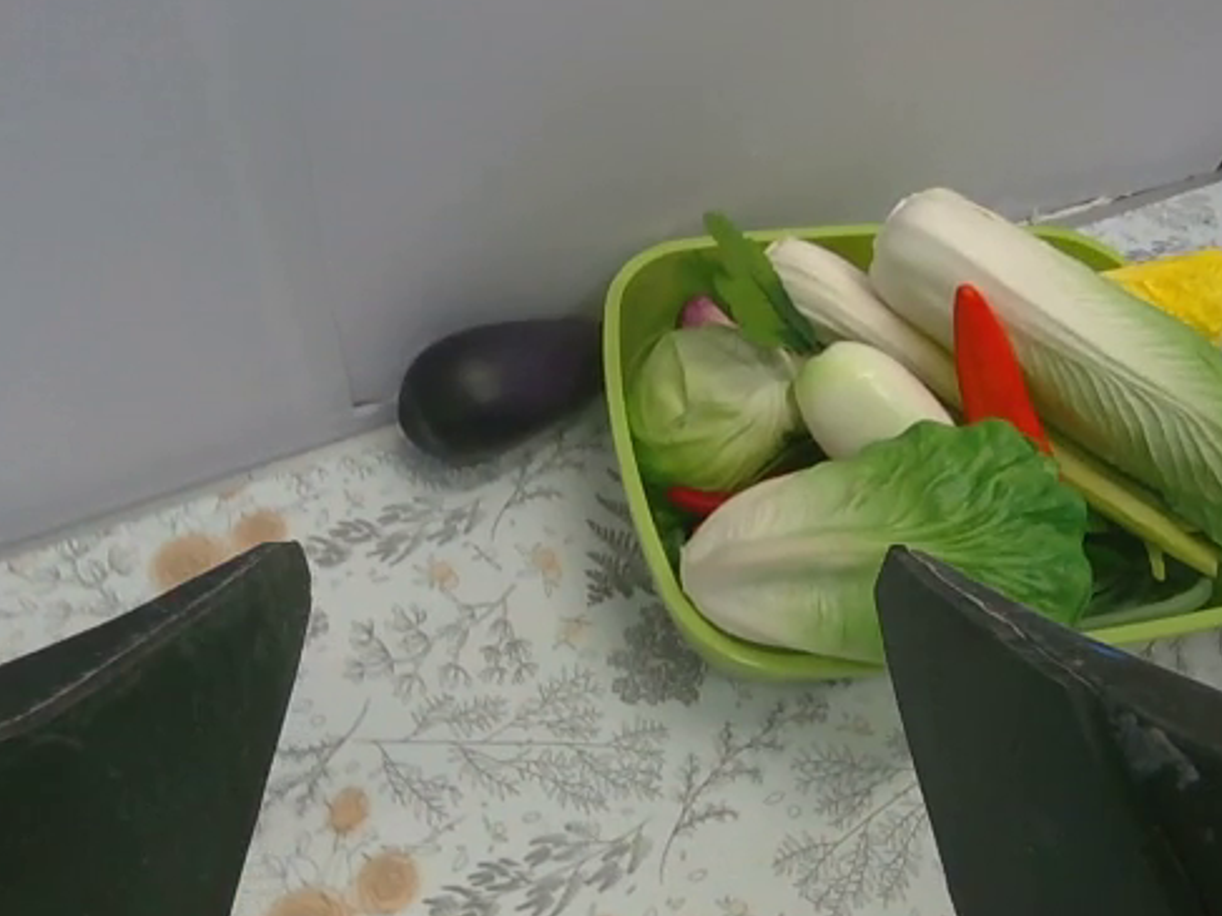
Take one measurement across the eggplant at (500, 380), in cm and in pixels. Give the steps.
Real size ~ 6.8 cm
Endpoints: (485, 327), (518, 442)
Apparent size = sqrt((518 - 485)**2 + (442 - 327)**2) = 120 px
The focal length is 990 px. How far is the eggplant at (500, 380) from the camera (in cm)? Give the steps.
Depth = focal length * real size / apparent size = 990 * 6.8 / 120 = 56.1 cm
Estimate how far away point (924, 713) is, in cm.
13.0
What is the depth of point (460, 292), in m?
0.554
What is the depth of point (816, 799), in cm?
49.9
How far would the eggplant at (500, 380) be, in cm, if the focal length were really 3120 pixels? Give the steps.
Depth = focal length * real size / apparent size = 3120 * 6.8 / 120 = 176.8 cm
